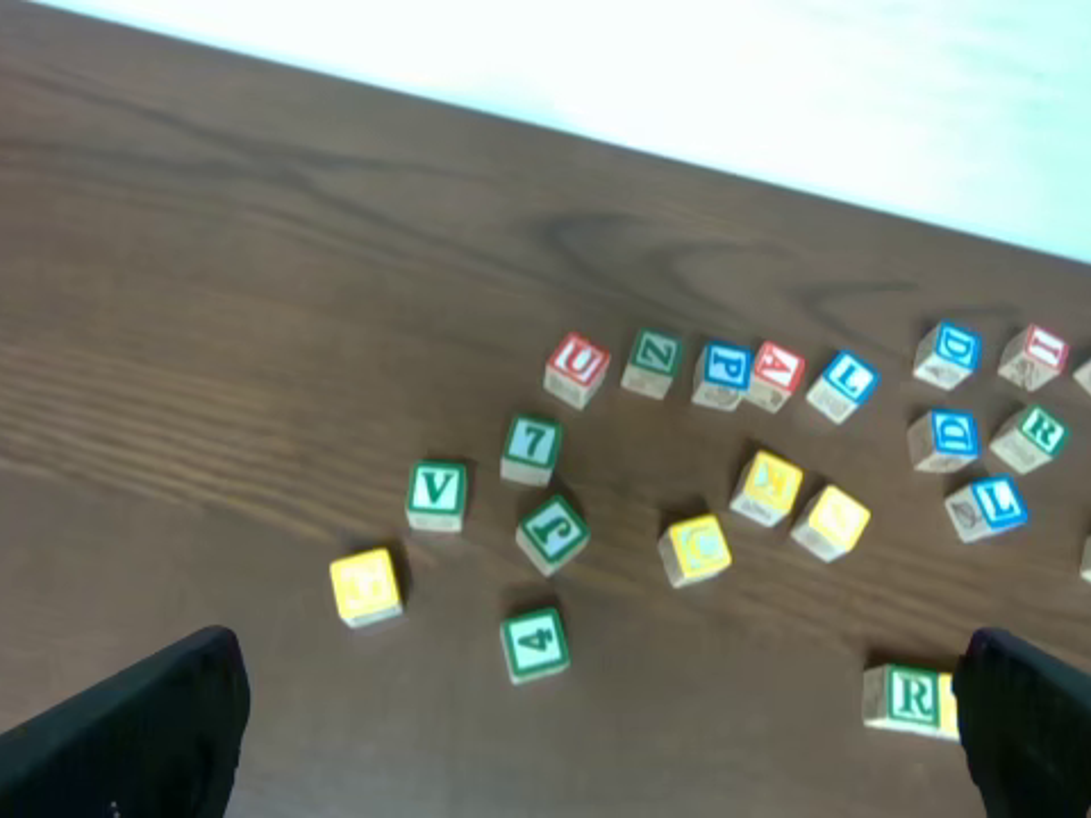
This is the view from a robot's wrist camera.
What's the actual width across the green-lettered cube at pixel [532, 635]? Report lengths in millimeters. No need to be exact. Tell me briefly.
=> Approximately 32 millimeters.
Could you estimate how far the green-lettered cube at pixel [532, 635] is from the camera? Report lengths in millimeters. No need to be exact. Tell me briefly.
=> Looks like 386 millimeters.
